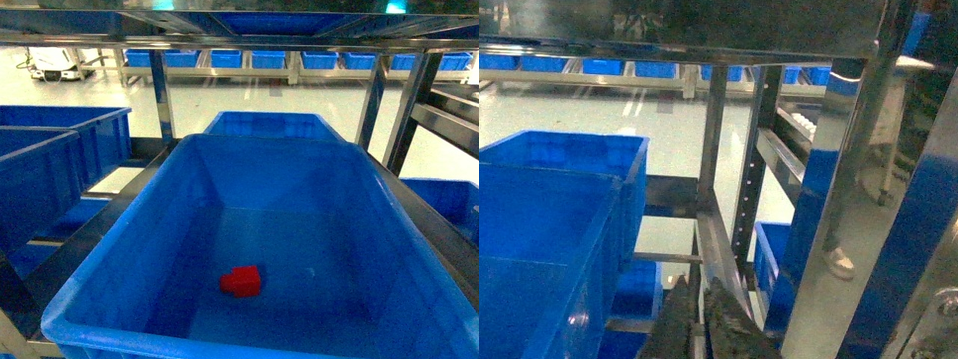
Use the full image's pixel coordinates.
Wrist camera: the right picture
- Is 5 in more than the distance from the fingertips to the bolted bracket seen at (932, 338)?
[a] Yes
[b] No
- b
